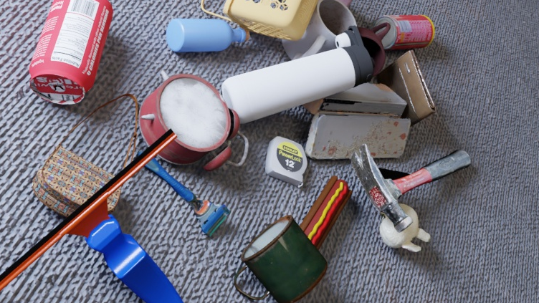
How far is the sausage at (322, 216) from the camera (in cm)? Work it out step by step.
Opposite edges: (343, 180), (308, 238)
Actual size across the view ~ 9.8 cm
Apparent size = sqrt((343 - 308)**2 + (238 - 180)**2) = 68 px
Focal length ~ 660 px
Depth = focal length * actual size / apparent size = 660 * 9.8 / 68 = 95.1 cm
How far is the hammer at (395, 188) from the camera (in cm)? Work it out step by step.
Opposite edges: (351, 162), (470, 162)
Actual size across the view ~ 20.0 cm
Apparent size = 470 - 351 = 119 px
Depth = focal length * actual size / apparent size = 660 * 20.0 / 119 = 110.9 cm
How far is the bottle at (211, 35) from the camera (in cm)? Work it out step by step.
Opposite edges: (166, 35), (246, 35)
Actual size across the view ~ 12.0 cm
Apparent size = 246 - 166 = 80 px
Depth = focal length * actual size / apparent size = 660 * 12.0 / 80 = 99.0 cm
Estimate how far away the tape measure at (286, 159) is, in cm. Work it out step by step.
Opposite edges: (266, 153), (307, 167)
Actual size across the view ~ 6.3 cm
Apparent size = sqrt((307 - 266)**2 + (167 - 153)**2) = 43 px
Depth = focal length * actual size / apparent size = 660 * 6.3 / 43 = 96.7 cm
